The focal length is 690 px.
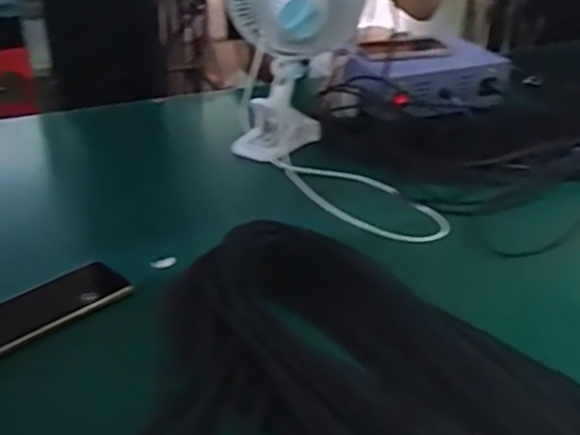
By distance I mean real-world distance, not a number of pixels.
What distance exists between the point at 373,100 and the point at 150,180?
1.691ft

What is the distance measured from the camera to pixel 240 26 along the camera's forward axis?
52.71 inches

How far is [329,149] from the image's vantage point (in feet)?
3.58

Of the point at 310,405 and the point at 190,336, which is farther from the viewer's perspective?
the point at 190,336

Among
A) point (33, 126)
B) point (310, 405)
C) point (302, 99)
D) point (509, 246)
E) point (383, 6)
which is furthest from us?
point (383, 6)

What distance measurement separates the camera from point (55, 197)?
138.6cm

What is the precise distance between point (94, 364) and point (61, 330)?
0.07 metres

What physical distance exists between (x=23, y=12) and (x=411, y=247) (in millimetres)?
1968

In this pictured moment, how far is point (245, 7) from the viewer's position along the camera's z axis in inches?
47.61

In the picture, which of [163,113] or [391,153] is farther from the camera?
[163,113]

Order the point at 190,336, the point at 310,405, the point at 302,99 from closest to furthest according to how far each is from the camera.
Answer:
the point at 310,405 → the point at 190,336 → the point at 302,99

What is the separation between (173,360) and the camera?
2.052 feet

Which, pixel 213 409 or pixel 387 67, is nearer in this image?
pixel 213 409

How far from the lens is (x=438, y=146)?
114.2 centimetres

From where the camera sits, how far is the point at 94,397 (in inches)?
23.42

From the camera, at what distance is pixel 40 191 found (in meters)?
1.37

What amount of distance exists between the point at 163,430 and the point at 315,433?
0.400 feet

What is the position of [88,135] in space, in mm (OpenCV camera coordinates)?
(-355, -145, 1230)

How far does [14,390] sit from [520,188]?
65.4cm

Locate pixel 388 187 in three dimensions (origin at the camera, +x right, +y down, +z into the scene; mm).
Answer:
(135, -41, 947)

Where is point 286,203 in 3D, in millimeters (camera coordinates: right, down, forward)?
(-5, -19, 981)

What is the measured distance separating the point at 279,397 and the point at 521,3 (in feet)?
4.26

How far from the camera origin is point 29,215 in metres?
1.43
